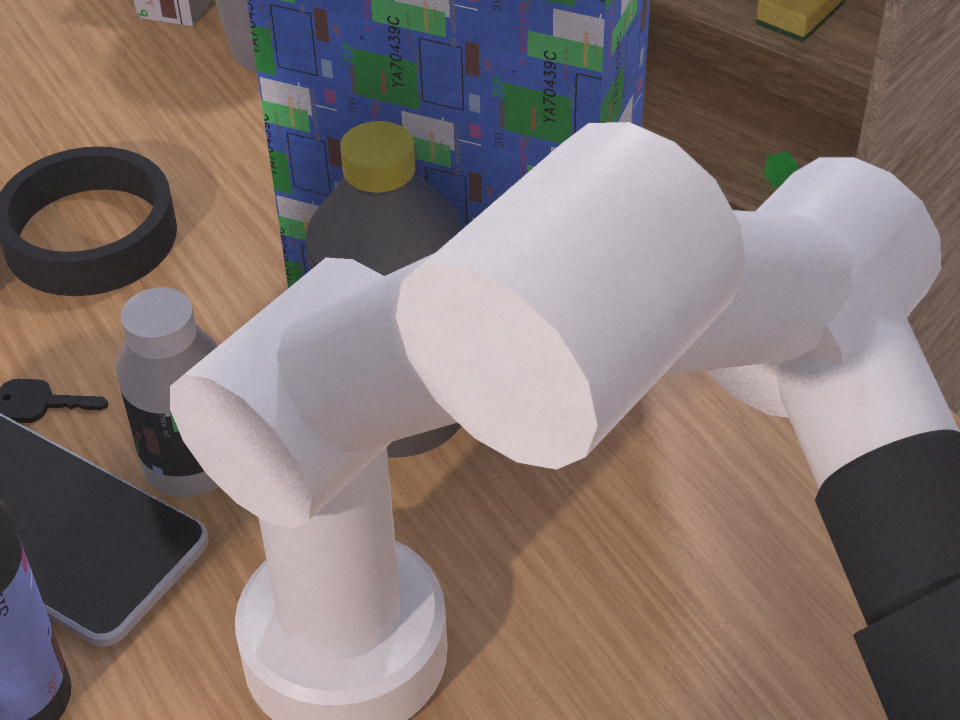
Estimate how far from the lens the bottle seen at <148, 381> is. Measure in inches.
Answer: Around 27 in
Estimate depth: pixel <900, 699>. Measure in inches.
Answer: Around 20 in
Check: the key seen at <38, 399> nearer than 72 in to camera? Write 1 for yes and 0 for no.
Answer: 1
